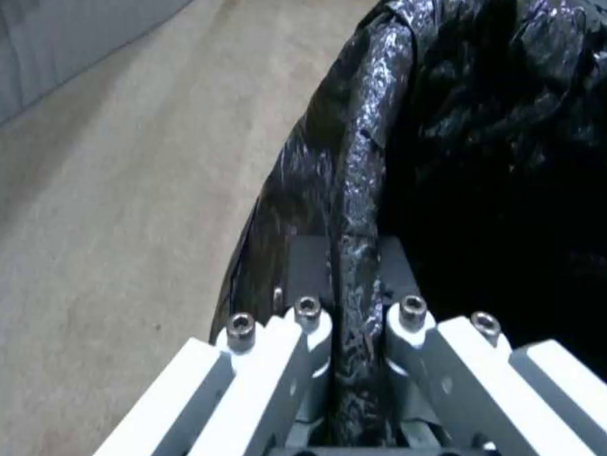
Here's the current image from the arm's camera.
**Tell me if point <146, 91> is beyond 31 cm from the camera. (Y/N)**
Y

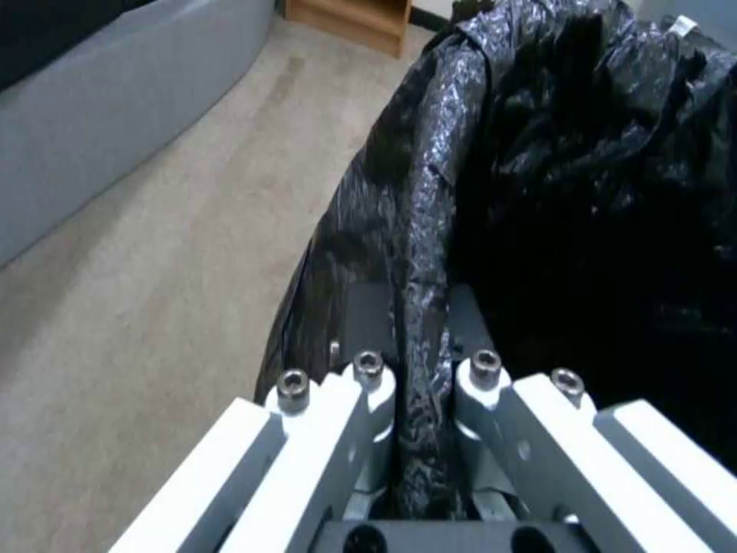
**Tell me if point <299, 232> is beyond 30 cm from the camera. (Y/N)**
Y

